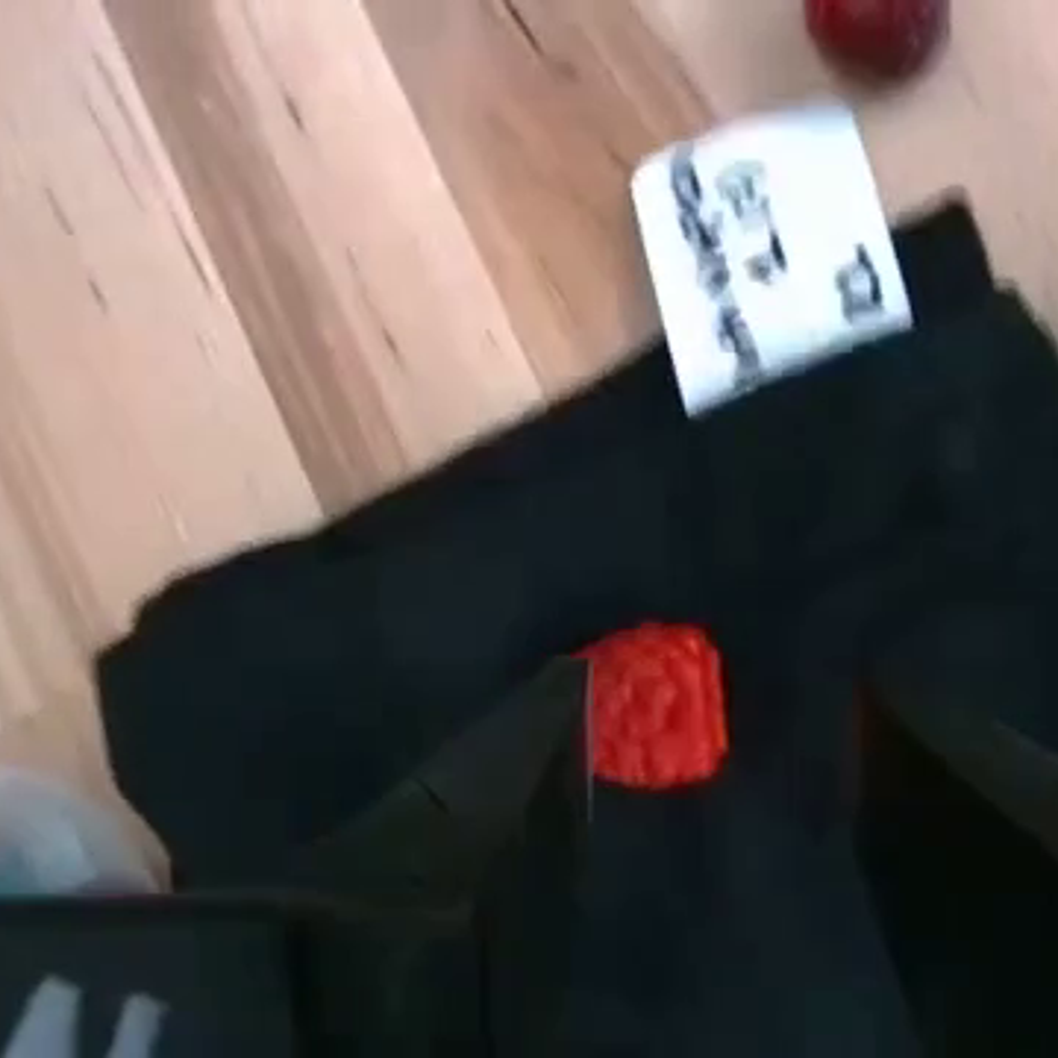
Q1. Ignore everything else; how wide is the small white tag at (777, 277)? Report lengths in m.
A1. 0.034

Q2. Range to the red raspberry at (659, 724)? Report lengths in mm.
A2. 132

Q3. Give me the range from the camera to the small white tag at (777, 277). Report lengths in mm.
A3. 141

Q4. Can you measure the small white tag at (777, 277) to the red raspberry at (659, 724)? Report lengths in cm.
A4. 6.7

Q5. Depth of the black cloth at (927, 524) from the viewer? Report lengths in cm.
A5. 13.4

